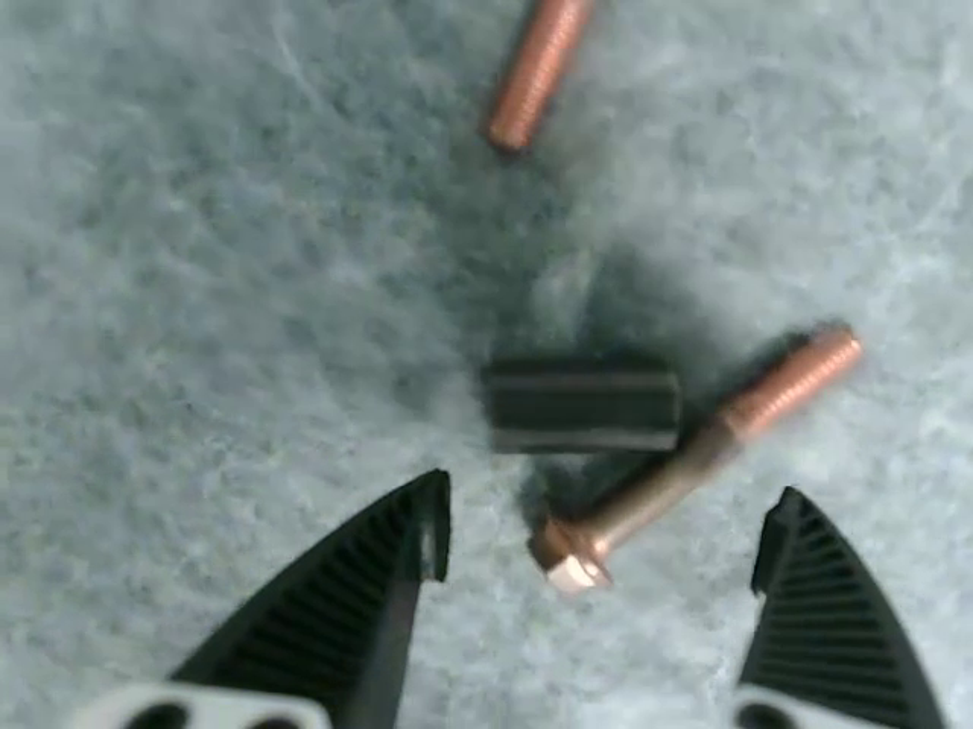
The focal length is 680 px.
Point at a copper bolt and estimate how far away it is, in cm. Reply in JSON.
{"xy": [569, 550], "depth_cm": 12.6}
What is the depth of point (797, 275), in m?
0.129
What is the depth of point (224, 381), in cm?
13.1
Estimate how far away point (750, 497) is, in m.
0.135
